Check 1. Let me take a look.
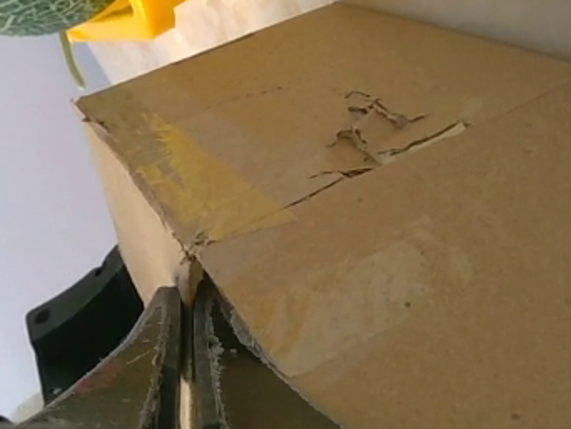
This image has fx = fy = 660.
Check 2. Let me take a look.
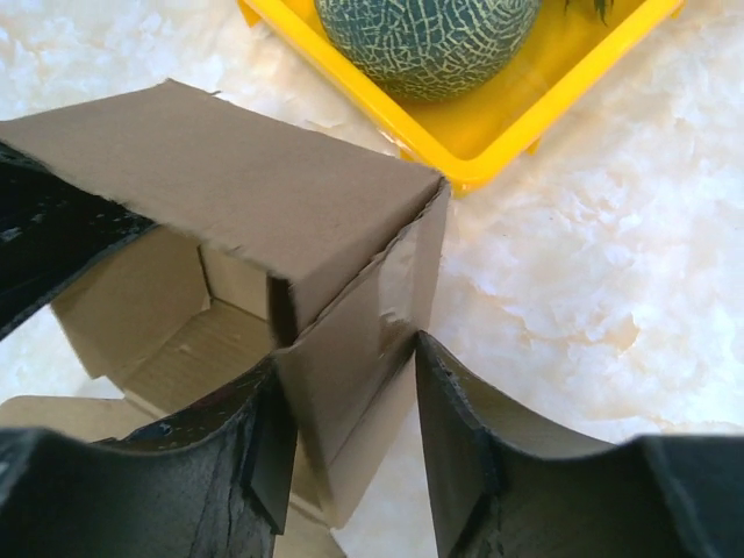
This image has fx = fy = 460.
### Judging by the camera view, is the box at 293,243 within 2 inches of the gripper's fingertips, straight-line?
No.

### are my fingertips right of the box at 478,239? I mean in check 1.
No.

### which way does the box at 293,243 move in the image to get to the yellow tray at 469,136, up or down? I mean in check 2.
up

